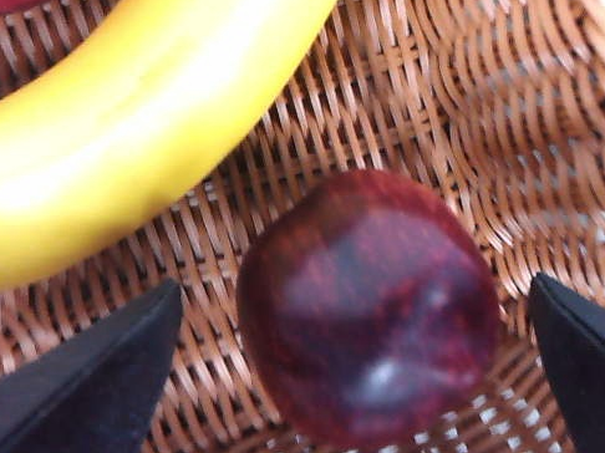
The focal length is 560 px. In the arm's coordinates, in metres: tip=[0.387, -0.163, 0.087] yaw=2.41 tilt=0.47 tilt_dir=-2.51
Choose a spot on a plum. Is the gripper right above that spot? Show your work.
Plum: at (366, 311)
Where the gripper would land: (362, 292)
Offset right in the picture ≈ -0.001 m
Offset up in the picture ≈ -0.002 m
Picture right, in the arm's axes = (cos(yaw), sin(yaw)) = (cos(2.41), sin(2.41)) = (-0.744, 0.668)
Picture up, in the arm's axes = (-sin(yaw), cos(yaw)) = (-0.668, -0.744)
Move = offset right × picture right + offset up × picture up = -0.001 × (-0.744, 0.668) + (-0.002) × (-0.668, -0.744) = (0.002, 0.001) m
Goal = tip + move = (0.387, -0.163) + (0.002, 0.001) = (0.389, -0.162) m
Length of the move = √(0.002² + 0.001²) = 0.002 m
Lined up (within 0.02 m)? 0.002 < 0.02, so yes
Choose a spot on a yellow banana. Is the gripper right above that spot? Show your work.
Yellow banana: at (163, 92)
Where the gripper would land: (362, 292)
Offset right in the picture ≈ -0.044 m
Offset up in the picture ≈ 0.044 m
Picture right, in the arm's axes = (cos(yaw), sin(yaw)) = (cos(2.41), sin(2.41)) = (-0.744, 0.668)
Picture up, in the arm's axes = (-sin(yaw), cos(yaw)) = (-0.668, -0.744)
Move = offset right × picture right + offset up × picture up = -0.044 × (-0.744, 0.668) + 0.044 × (-0.668, -0.744) = (0.003, -0.062) m
Goal = tip + move = (0.387, -0.163) + (0.003, -0.062) = (0.390, -0.225) m
Length of the move = √(0.003² + (-0.062)²) = 0.062 m
Lined up (within 0.02 m)? 0.062 ≥ 0.02, so no
